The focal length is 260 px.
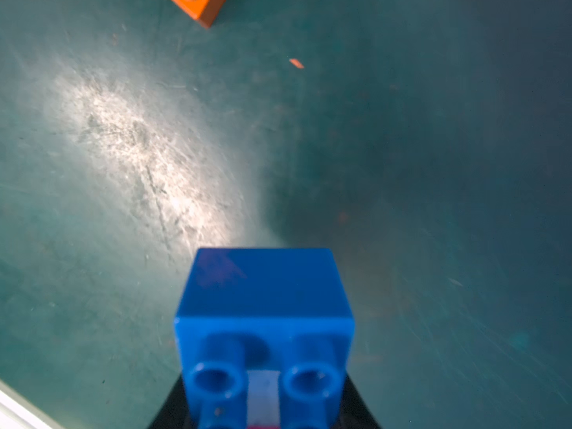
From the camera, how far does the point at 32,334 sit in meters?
0.173

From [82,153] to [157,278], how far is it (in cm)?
8.0

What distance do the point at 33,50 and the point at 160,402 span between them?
232 millimetres

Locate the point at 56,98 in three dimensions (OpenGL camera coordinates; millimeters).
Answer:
(-118, 55, -120)

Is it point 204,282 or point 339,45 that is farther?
point 339,45

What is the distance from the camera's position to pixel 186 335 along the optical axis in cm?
6.1

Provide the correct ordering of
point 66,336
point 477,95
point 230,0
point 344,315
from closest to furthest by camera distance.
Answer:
point 344,315 → point 230,0 → point 477,95 → point 66,336

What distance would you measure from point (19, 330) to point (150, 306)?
105 mm

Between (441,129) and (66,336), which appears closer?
(441,129)

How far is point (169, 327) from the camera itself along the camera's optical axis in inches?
6.89

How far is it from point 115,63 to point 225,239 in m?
0.101

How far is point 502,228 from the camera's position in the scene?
0.159m

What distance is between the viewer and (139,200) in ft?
0.466

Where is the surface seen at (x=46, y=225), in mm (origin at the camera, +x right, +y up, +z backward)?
(-146, -7, -144)

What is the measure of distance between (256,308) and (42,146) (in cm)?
15.2

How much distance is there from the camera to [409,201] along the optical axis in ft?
0.495

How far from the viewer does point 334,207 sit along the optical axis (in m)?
0.150

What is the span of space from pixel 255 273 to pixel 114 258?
128 mm

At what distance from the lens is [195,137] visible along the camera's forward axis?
0.432ft

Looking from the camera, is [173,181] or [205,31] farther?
[173,181]

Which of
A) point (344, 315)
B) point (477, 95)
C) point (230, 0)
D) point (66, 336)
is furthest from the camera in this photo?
point (66, 336)

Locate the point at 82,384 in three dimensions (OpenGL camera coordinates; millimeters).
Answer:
(-160, -124, -192)

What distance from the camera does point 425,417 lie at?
0.695 ft
